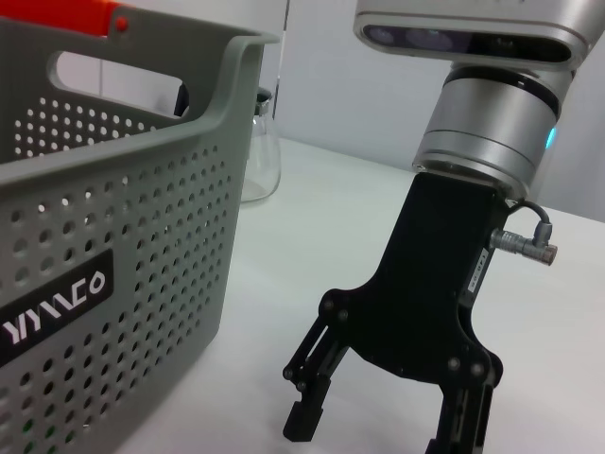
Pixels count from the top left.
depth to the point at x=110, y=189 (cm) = 21.7
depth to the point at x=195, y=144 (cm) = 26.4
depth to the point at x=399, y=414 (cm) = 33.3
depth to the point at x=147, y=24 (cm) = 36.4
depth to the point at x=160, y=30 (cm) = 36.2
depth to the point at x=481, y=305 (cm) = 47.7
